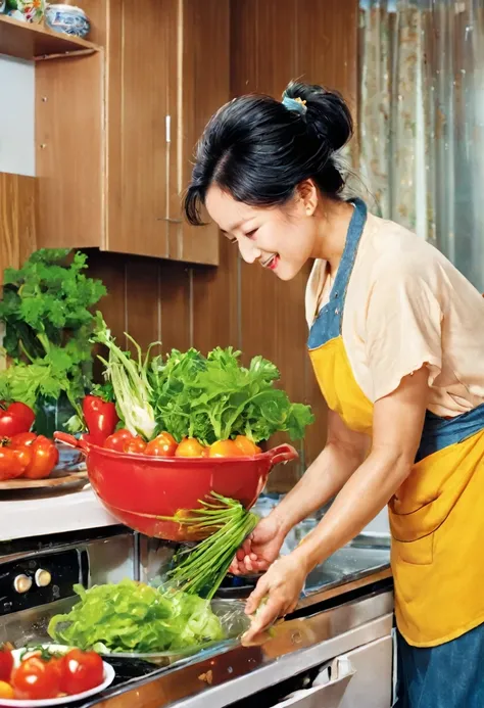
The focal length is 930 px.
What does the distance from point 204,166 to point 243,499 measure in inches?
21.7

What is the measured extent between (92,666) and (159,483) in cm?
37

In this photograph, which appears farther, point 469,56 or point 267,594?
point 469,56

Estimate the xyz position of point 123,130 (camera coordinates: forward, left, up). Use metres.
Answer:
(2.75, 0.35, 0.66)

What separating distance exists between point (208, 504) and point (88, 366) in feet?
3.75

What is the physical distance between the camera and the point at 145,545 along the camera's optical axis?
173cm

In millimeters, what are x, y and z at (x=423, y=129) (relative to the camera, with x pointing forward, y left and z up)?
(3590, -698, 865)

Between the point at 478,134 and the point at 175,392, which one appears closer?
the point at 175,392

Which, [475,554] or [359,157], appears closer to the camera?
[475,554]

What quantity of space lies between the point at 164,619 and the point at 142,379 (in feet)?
1.75

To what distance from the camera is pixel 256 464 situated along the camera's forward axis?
1.52 m

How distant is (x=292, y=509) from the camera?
1.68m

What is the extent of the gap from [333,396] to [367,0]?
98.1 inches

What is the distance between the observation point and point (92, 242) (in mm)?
2684

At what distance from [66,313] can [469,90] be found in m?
1.95

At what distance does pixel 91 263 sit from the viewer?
2988mm

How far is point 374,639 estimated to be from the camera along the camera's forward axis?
171 cm

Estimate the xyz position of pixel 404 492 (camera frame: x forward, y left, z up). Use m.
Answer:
(1.62, -0.28, -0.24)

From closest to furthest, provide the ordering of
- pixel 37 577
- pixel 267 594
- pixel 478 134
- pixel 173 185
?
pixel 267 594 → pixel 37 577 → pixel 173 185 → pixel 478 134

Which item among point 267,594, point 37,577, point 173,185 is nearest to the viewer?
point 267,594

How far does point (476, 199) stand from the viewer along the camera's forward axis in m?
3.55

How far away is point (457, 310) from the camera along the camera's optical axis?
1510mm

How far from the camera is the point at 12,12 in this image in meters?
2.44
